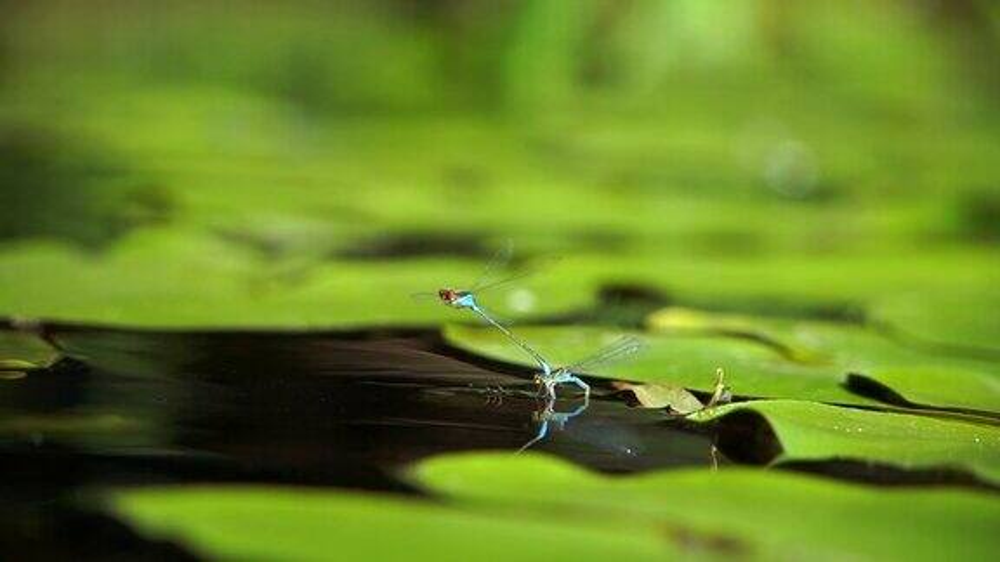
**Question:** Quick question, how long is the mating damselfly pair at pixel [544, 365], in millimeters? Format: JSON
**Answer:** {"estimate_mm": 49}

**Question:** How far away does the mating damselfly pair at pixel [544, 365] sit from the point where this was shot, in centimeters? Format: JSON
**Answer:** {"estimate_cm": 61.8}

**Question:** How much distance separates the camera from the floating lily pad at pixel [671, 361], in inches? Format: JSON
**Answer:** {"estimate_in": 25.4}

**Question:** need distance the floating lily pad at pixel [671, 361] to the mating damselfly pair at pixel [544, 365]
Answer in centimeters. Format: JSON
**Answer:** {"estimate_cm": 4.6}

